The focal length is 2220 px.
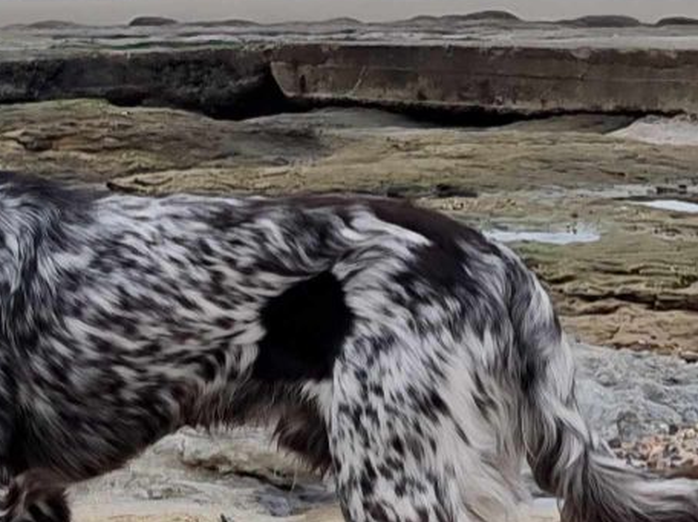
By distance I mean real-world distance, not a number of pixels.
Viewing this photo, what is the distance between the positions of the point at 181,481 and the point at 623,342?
267 centimetres

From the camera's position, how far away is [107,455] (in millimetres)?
4811

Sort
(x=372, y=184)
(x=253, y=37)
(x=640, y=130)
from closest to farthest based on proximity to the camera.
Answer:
(x=372, y=184)
(x=640, y=130)
(x=253, y=37)

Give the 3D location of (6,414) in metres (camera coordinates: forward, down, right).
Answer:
(4.69, 0.33, -0.73)

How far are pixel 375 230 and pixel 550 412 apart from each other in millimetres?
546

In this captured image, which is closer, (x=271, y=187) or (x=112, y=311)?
(x=112, y=311)

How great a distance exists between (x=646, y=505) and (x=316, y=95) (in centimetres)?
1495

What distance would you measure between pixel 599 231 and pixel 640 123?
5376 mm

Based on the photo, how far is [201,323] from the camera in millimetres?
4676

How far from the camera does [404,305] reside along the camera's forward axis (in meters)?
4.57

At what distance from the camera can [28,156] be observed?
52.3ft

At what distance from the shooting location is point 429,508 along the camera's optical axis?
4.51 m

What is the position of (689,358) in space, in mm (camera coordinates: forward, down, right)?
(9634, 424, 1466)

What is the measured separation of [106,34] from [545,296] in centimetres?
2819

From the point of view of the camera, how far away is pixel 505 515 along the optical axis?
4.64 m

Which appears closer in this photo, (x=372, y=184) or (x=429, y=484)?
(x=429, y=484)

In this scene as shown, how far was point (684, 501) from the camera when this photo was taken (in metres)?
4.82

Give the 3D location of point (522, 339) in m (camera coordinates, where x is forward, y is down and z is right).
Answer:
(4.71, 0.17, 0.37)

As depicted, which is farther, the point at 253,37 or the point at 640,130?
the point at 253,37

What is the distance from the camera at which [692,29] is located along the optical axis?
3173 centimetres

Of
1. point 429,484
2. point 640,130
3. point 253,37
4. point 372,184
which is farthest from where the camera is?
point 253,37

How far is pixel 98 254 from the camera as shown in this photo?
4.75 metres

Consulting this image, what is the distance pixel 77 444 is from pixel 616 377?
4.80m
